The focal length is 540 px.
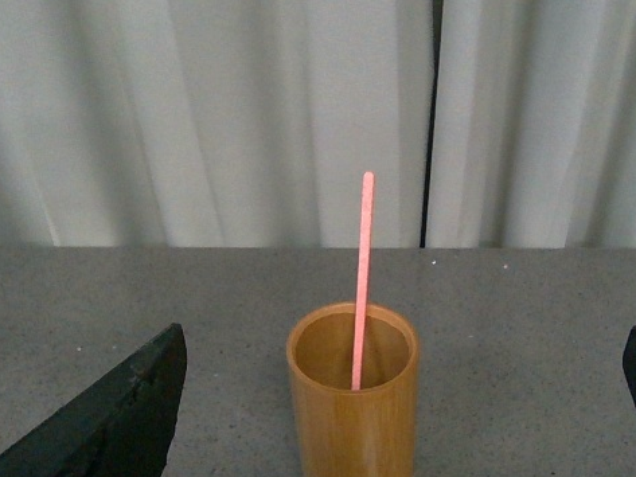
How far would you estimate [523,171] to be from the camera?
0.611m

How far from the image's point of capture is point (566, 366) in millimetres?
469

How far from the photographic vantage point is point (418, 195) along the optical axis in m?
0.626

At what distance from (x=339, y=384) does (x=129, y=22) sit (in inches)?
15.88

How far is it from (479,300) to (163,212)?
0.390 meters

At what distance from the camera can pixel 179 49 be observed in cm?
52.4

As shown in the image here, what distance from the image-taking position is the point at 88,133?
61.5 cm

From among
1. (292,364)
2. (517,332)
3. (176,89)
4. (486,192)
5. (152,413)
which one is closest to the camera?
(152,413)

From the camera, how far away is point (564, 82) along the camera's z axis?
1.755 ft

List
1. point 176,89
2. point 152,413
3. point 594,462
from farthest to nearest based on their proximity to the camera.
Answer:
point 176,89 → point 594,462 → point 152,413

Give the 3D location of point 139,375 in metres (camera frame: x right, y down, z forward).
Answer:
(-0.028, 0.021, 0.086)

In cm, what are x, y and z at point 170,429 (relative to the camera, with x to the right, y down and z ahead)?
(-2.6, 3.3, 9.6)

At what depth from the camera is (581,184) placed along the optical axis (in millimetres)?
608

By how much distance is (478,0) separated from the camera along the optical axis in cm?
48.2

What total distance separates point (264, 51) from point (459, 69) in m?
0.203

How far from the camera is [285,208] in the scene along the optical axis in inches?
26.37

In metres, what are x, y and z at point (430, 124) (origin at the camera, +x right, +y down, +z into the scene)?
(0.126, -0.128, 0.587)

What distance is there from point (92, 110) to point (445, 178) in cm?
40.4

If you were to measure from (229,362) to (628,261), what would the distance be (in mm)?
460

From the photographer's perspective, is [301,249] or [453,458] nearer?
[453,458]

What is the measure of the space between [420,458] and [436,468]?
0.013 m

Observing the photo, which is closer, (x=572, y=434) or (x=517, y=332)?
(x=572, y=434)

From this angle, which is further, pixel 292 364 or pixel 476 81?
pixel 476 81
